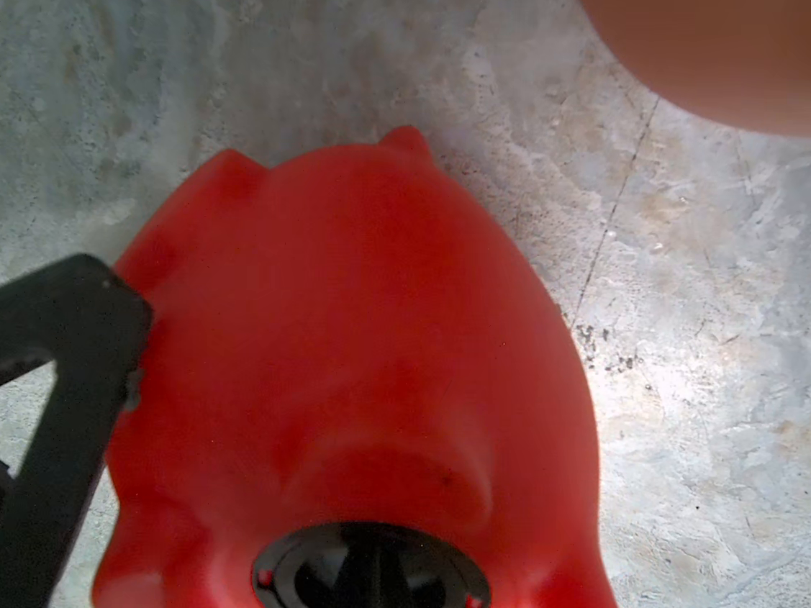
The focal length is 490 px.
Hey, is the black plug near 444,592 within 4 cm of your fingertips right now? Yes
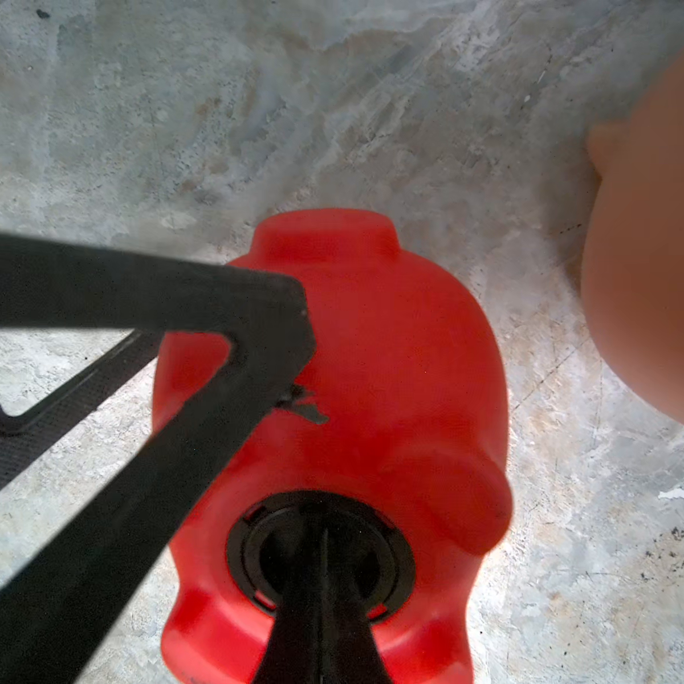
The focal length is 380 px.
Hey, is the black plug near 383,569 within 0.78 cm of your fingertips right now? No
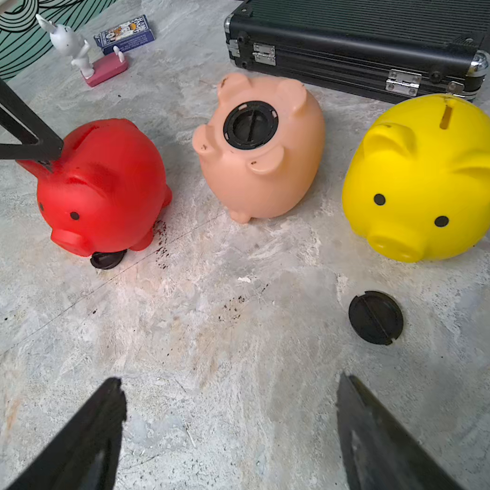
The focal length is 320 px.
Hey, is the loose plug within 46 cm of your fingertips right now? Yes
